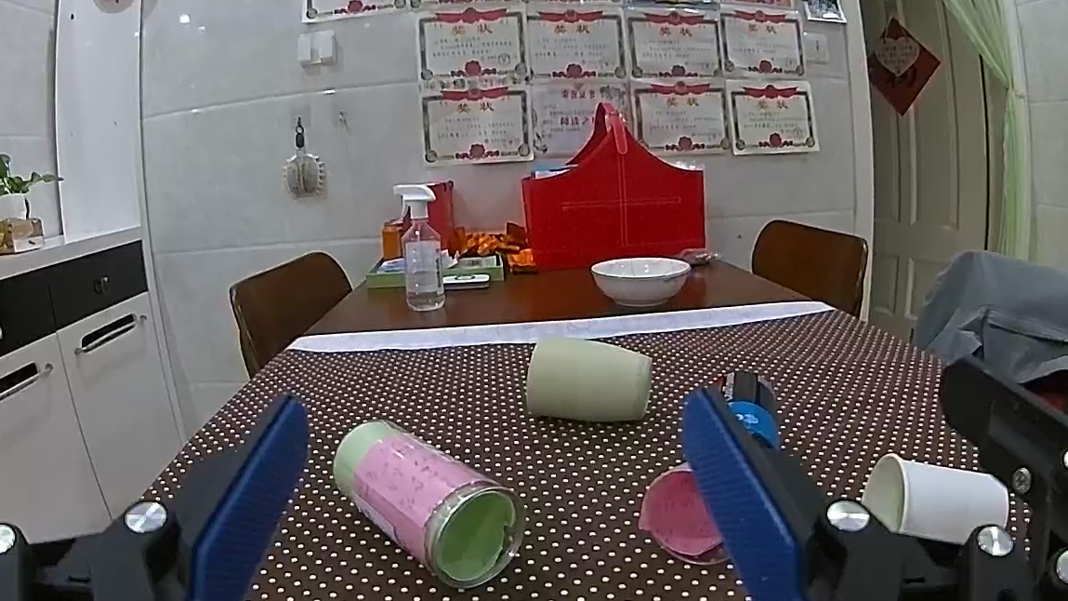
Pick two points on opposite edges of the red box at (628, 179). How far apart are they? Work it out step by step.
True size ≈ 42.0 cm
Edges: (522, 193), (700, 171)
Size in the image = sqrt((700 - 522)^2 + (193 - 171)^2) = 179 px
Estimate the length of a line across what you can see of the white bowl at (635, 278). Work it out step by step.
True size ≈ 14.7 cm
Edges: (596, 282), (684, 282)
Size in the image = 684 - 596 = 88 px
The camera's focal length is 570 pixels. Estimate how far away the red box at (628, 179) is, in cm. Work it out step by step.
Depth = focal length * true size / size in the image = 570 * 42.0 / 179 = 133.7 cm
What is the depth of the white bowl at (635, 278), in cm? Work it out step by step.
Depth = focal length * true size / size in the image = 570 * 14.7 / 88 = 95.2 cm
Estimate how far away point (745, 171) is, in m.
1.468
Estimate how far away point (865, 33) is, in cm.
210.4
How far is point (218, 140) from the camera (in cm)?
143.5
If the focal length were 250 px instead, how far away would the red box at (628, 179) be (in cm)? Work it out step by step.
Depth = focal length * true size / size in the image = 250 * 42.0 / 179 = 58.7 cm
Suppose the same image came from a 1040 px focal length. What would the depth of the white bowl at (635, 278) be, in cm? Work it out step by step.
Depth = focal length * true size / size in the image = 1040 * 14.7 / 88 = 173.7 cm
